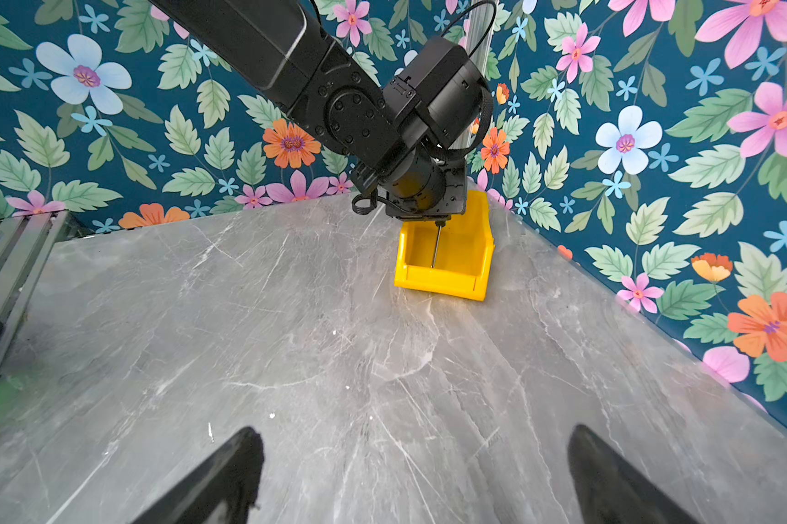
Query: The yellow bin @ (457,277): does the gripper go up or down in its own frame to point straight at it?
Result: down
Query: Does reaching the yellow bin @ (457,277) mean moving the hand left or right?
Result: right
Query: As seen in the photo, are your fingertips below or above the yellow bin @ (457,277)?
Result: below
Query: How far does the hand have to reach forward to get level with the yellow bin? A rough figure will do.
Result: 0.28 m
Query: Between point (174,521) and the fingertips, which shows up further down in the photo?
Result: point (174,521)
